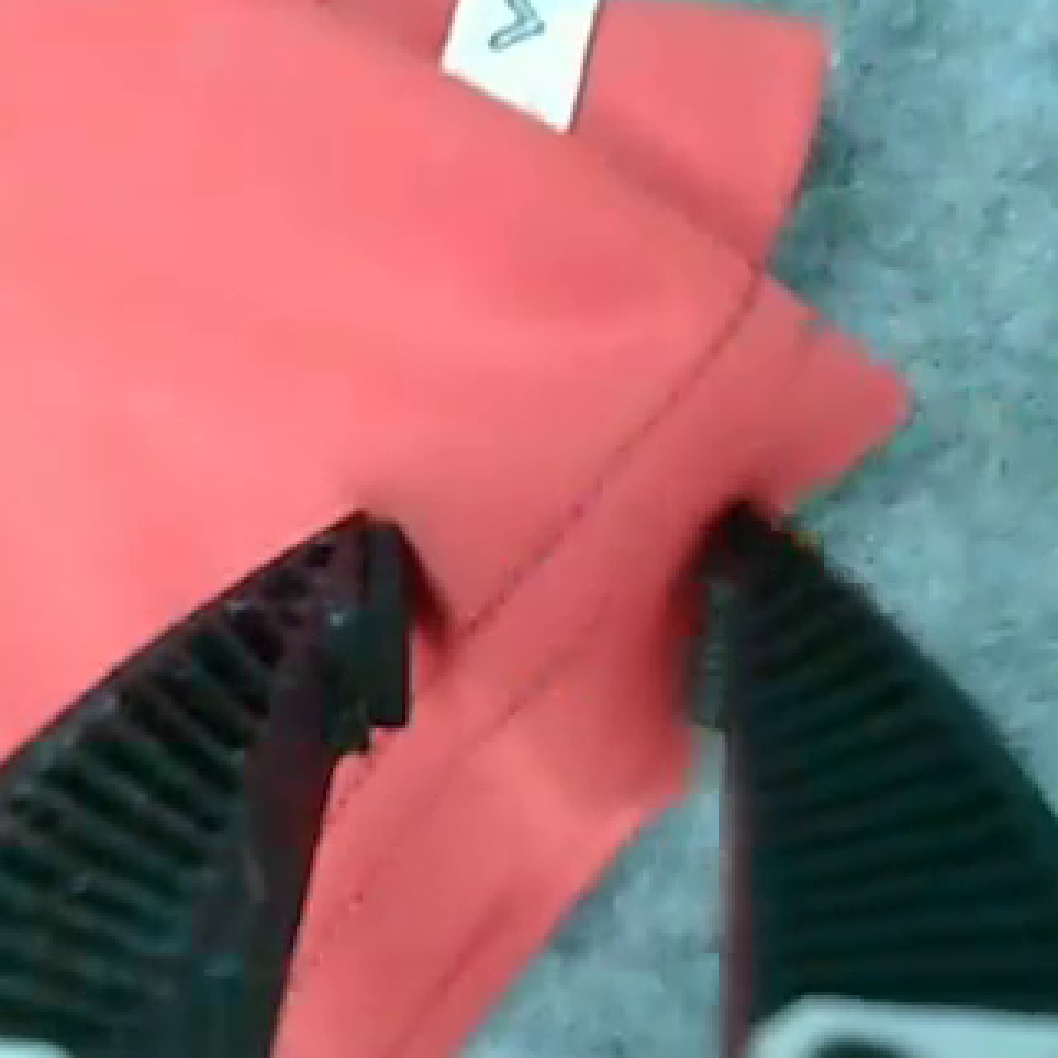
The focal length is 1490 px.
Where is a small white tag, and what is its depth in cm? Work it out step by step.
Location: (522, 37)
Endpoints: (454, 20), (588, 53)
Span in the image = √((588 − 454)² + (53 − 20)²) = 138 px
Actual span ≈ 1.2 cm
Distance from the camera = focal length × actual span ÷ span in the image = 1490 × 1.2 ÷ 138 = 13.0 cm
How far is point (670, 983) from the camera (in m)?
0.174
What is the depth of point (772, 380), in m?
0.131
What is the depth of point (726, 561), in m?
0.131
